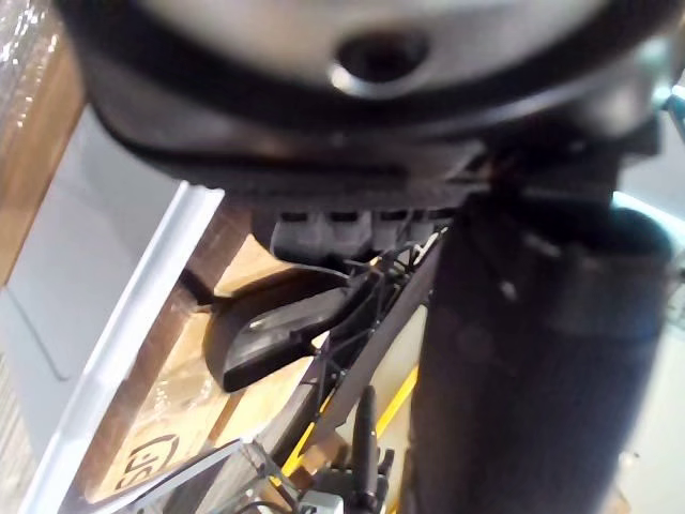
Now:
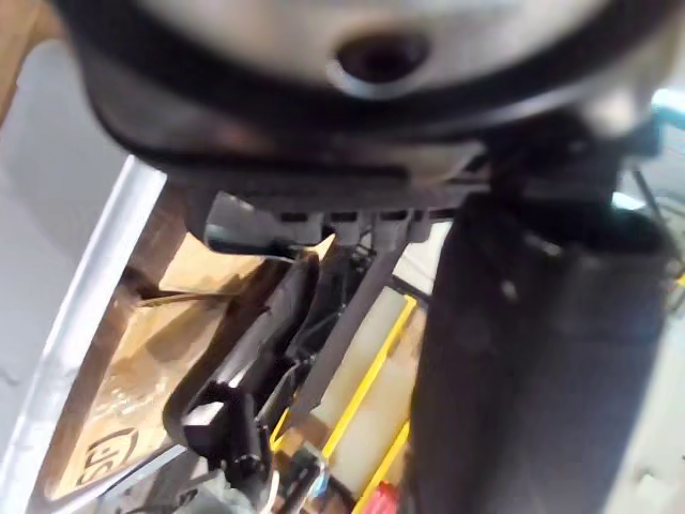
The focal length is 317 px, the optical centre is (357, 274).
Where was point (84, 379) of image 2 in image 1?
[133, 383]
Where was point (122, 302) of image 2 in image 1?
[179, 306]
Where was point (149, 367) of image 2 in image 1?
[197, 373]
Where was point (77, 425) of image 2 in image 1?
[123, 429]
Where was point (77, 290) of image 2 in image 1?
[135, 292]
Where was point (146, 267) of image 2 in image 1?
[203, 271]
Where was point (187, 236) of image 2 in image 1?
[247, 242]
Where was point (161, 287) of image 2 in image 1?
[215, 293]
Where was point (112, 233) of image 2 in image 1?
[174, 235]
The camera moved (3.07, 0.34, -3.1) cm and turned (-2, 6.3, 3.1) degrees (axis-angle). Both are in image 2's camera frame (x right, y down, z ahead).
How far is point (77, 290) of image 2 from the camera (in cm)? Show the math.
In image 1: (135, 292)
Lens distortion: small
With the camera's turn undone = (135, 292) rotated by (2, -6.3, -3.1) degrees = (80, 296)
Parallax in y = 296 − 290 = 6 px, too small to triangulate
Depth by eye ≈ 28.7 cm
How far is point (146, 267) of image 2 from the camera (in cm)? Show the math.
In image 1: (203, 271)
Lens distortion: small
With the camera's turn undone = (203, 271) rotated by (2, -6.3, -3.1) degrees = (157, 269)
Parallax in x = 157 − 146 = 11 px
Pixels from centre = 157 − 357 = -200 px
Depth = (focal length × move right − pixels from centre × move ahead) / parallax = (317 × 3.07 − (-200) × (-3.1)) / 11 = (973.19 − 620) / 11 = 353.19 / 11 = 32.1 cm
